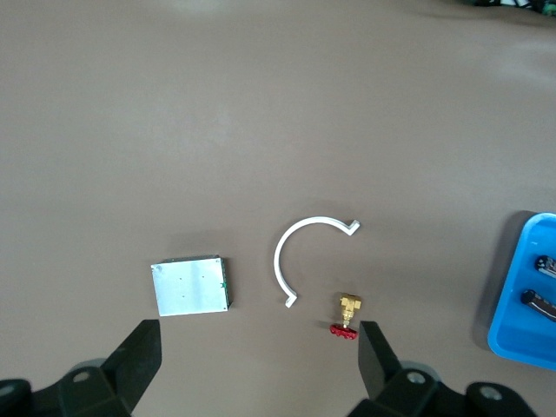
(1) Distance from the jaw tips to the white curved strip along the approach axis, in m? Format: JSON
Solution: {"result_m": 0.426}
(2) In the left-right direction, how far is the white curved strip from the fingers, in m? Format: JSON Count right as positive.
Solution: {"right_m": 0.131}
